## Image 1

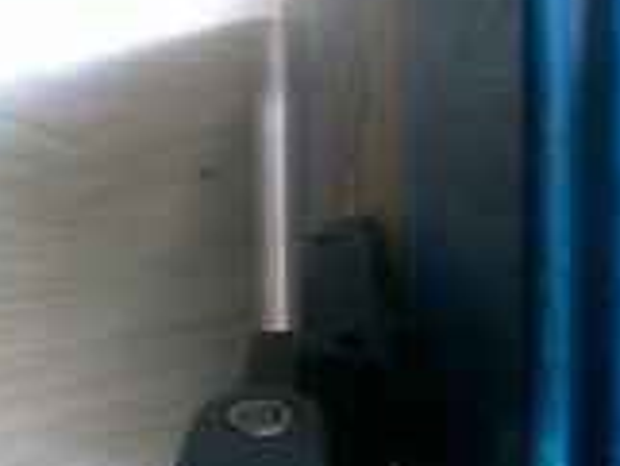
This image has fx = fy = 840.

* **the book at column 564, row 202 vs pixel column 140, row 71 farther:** pixel column 140, row 71
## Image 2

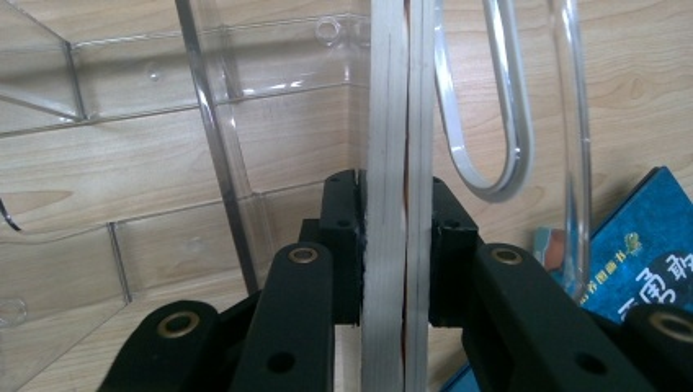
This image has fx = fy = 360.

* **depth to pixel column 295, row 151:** 21.4 cm
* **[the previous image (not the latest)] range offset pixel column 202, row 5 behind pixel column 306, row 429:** 26.2 cm
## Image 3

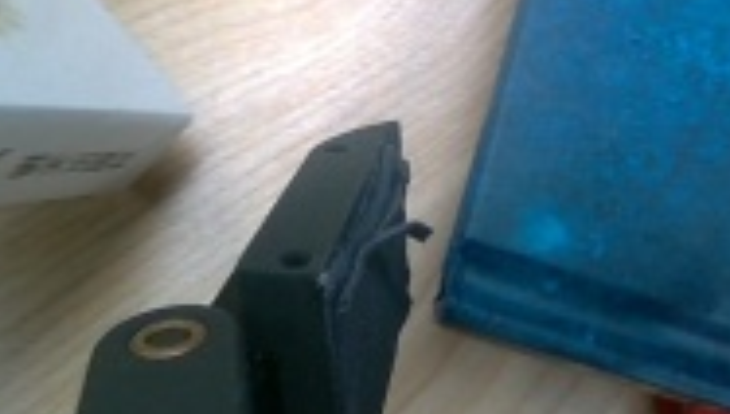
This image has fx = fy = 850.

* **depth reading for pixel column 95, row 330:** 12.7 cm
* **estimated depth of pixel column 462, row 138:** 13.9 cm
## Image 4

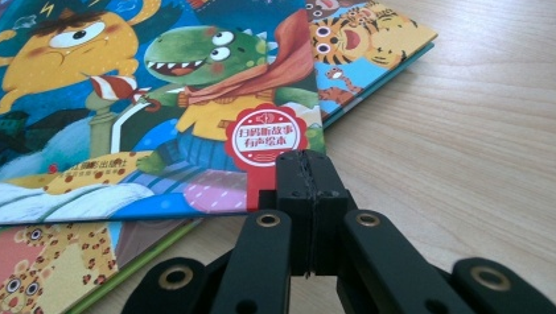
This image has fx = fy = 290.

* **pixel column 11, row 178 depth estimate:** 13.2 cm
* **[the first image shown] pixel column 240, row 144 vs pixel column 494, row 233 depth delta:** 27.7 cm
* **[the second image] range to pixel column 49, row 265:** 19.1 cm
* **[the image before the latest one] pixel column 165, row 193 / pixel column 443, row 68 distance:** 4.8 cm
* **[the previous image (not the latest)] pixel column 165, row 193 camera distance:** 13.2 cm
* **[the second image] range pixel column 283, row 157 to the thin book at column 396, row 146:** 14.2 cm
